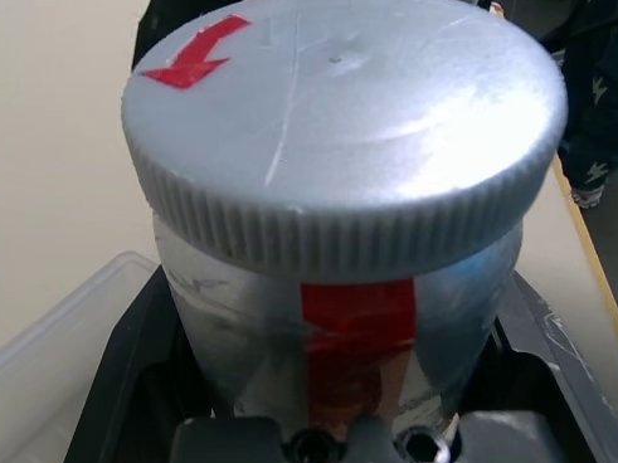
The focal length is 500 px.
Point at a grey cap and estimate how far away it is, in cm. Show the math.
Location: (371, 133)
Endpoints: (126, 134), (560, 134)
Apparent size = 560 − 126 = 434 px
Physical size ≈ 5.3 cm
Depth = focal length × physical size ÷ apparent size = 500 × 5.3 ÷ 434 = 6.1 cm
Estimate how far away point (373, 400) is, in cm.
7.5
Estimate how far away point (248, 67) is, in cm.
6.9
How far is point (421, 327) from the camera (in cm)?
6.5
